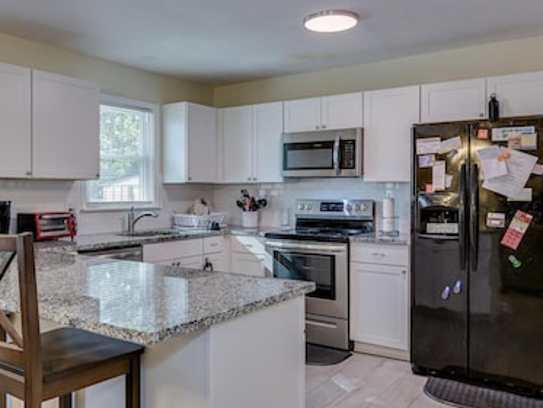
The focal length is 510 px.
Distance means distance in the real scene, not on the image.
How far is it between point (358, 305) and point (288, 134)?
1.60 meters

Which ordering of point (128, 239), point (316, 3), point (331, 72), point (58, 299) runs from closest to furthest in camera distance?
point (58, 299), point (316, 3), point (128, 239), point (331, 72)

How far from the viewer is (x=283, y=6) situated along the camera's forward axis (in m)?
3.11

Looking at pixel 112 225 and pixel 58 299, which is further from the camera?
pixel 112 225

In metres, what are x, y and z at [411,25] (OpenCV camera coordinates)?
(0.93, -1.21, 3.57)

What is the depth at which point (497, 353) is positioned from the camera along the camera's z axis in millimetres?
3434

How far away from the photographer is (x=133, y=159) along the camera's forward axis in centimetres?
460

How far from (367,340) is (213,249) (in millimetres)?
1463

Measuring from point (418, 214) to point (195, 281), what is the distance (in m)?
2.10

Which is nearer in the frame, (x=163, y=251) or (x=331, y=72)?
(x=163, y=251)

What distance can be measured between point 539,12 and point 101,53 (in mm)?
3100

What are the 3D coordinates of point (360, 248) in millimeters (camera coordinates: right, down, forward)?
(661, 337, 4054)

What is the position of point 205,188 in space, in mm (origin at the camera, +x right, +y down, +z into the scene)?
(-711, -164, 5412)

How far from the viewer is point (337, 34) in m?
3.73

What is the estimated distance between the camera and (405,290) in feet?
12.8

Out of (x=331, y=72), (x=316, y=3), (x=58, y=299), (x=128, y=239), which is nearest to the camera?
(x=58, y=299)

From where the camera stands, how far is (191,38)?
12.1 feet

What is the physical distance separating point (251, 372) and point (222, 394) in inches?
6.5

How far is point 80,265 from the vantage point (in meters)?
2.31

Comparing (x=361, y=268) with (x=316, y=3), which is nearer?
(x=316, y=3)

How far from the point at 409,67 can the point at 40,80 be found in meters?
2.97

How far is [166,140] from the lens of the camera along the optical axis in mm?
4824

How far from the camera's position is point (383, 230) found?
4.39 m
